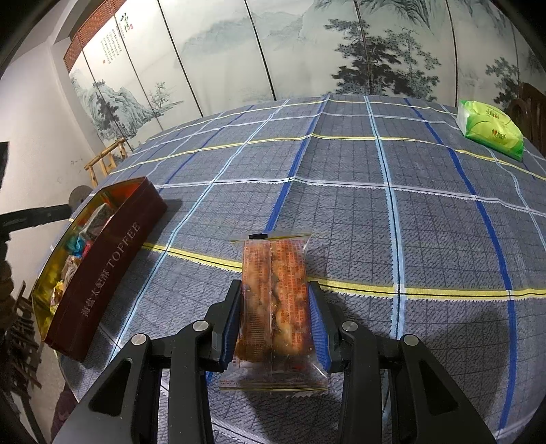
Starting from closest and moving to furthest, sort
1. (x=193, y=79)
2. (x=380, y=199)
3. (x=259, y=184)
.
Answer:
(x=380, y=199) → (x=259, y=184) → (x=193, y=79)

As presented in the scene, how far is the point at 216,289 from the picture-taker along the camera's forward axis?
0.150m

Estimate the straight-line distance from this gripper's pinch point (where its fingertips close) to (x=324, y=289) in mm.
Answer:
32

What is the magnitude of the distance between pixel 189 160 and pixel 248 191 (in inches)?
7.59

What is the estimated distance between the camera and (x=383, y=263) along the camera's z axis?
0.426ft

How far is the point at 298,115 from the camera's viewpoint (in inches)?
14.65

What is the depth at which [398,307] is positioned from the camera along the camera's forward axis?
107 mm

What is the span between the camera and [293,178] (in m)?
0.220

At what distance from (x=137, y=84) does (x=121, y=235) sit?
163.7 cm

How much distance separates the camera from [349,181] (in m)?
0.196

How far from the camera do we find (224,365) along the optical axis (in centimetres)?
6.2

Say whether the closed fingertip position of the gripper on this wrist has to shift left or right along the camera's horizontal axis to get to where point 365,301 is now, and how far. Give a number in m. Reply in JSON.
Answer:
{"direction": "right", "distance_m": 0.056}

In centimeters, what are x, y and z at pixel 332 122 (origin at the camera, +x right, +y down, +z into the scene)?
(9.8, -18.3, 31.0)

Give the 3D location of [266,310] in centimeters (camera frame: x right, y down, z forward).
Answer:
(-0.4, 4.2, 10.6)

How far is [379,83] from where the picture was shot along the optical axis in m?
0.699

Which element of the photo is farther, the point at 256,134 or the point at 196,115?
the point at 196,115

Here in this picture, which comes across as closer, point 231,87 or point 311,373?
point 311,373

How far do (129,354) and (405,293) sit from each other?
0.148 metres

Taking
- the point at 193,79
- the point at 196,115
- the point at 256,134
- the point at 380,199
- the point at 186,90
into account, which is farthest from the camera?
the point at 196,115

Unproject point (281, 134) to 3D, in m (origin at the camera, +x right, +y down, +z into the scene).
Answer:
(0.013, -0.156, 0.313)

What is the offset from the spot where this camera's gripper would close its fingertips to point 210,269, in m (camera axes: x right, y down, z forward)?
(-0.053, -0.006, 0.035)

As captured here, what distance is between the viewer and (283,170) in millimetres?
237

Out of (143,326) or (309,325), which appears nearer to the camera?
(309,325)

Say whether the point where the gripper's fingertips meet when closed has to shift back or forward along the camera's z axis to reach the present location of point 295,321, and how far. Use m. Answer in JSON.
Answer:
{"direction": "back", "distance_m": 0.027}

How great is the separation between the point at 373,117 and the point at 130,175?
548 millimetres

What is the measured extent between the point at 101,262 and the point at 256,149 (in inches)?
10.04

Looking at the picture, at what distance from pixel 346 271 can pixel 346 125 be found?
261mm
